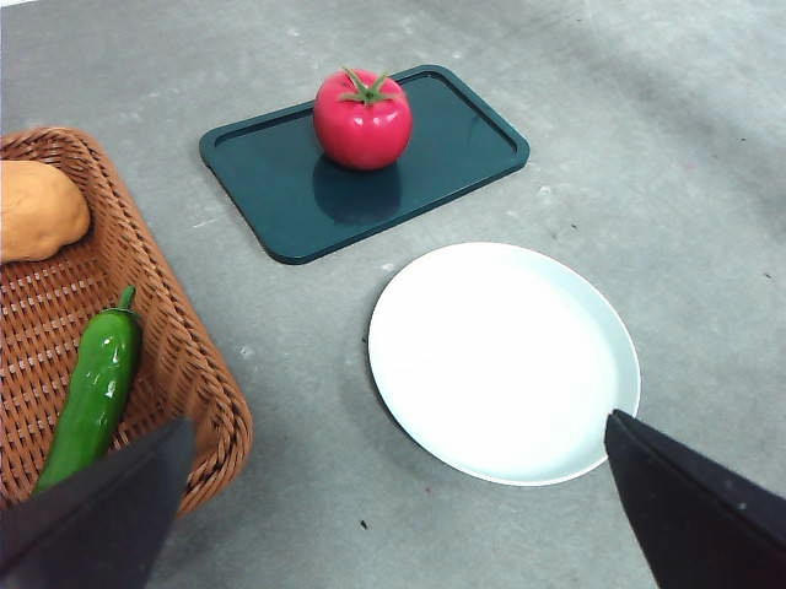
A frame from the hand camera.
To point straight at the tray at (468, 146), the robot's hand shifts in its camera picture up.
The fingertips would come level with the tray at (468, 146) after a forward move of 43.2 cm.
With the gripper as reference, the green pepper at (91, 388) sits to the left.
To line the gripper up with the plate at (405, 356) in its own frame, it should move 0.1 cm right and 10.2 cm down.
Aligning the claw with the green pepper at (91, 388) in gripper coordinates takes 17.2 cm left and 8.5 cm down.
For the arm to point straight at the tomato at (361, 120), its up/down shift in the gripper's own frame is 4.6 cm up.
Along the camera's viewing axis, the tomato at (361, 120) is 43.6 cm out.
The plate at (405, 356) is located 25.8 cm from the end effector's fingertips.
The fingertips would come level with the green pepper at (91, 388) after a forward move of 16.6 cm.
